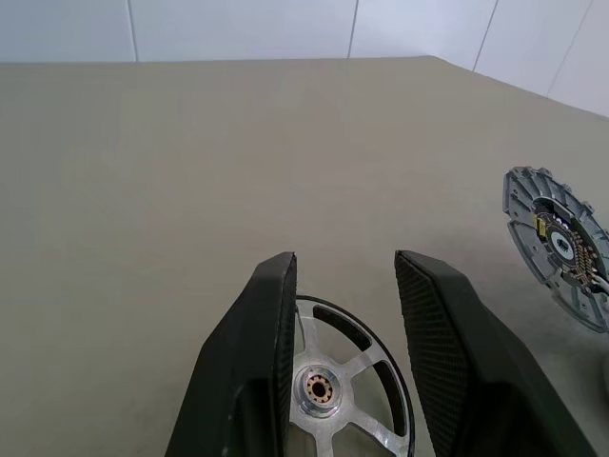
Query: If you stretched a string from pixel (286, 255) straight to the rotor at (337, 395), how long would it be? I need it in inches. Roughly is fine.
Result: Just about 2 inches.
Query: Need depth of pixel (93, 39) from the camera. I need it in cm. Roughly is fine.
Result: About 51 centimetres.
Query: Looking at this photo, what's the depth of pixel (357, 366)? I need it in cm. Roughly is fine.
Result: 14 centimetres or so.
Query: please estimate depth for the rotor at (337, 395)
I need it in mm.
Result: The rotor at (337, 395) sits about 125 millimetres away.
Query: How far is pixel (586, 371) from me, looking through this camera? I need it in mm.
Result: It's 188 millimetres away.
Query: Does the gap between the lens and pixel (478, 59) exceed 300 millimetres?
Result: Yes.
